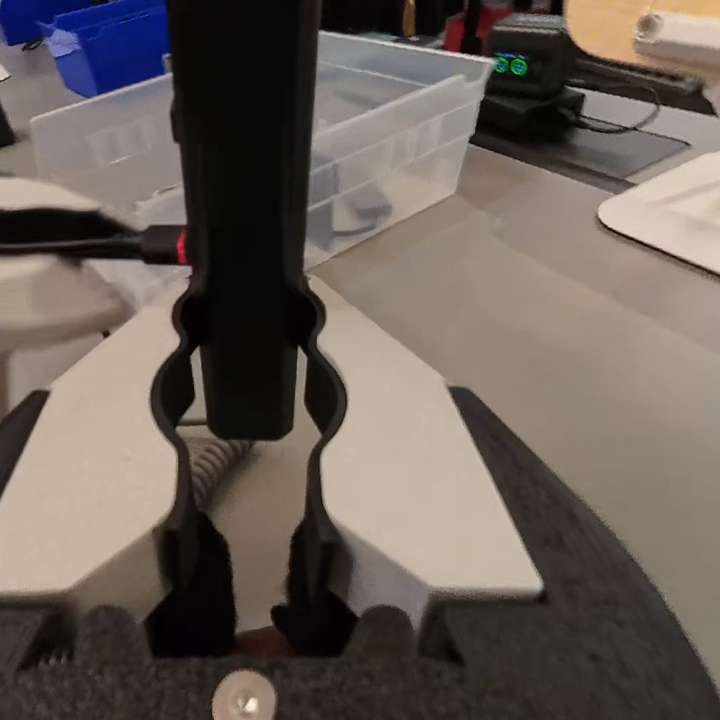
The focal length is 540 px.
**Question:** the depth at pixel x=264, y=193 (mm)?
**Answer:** 94 millimeters

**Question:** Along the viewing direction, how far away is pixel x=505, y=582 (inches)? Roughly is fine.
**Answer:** 3 inches

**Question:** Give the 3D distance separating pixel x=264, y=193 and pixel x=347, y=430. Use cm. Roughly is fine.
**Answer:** 4 centimeters

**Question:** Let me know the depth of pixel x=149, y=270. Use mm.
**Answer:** 294 millimeters

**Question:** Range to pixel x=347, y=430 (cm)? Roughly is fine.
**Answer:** 9 centimeters

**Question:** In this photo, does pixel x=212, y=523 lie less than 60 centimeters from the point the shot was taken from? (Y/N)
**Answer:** Y

